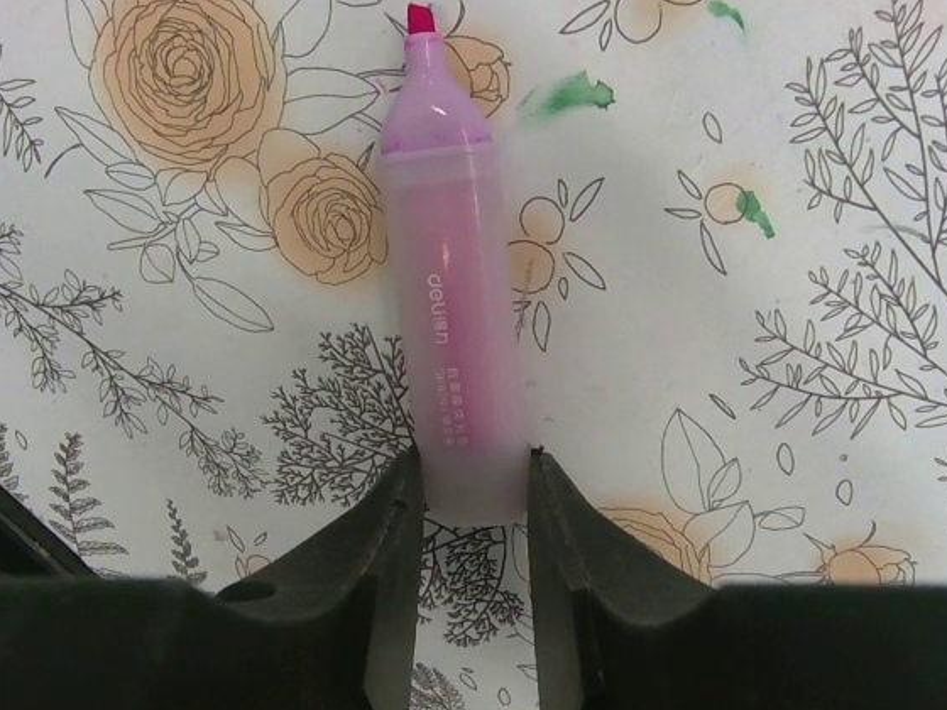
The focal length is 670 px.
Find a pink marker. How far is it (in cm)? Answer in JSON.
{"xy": [440, 154], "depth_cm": 12.4}
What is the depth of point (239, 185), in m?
0.141
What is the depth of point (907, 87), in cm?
12.1
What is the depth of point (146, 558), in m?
0.172
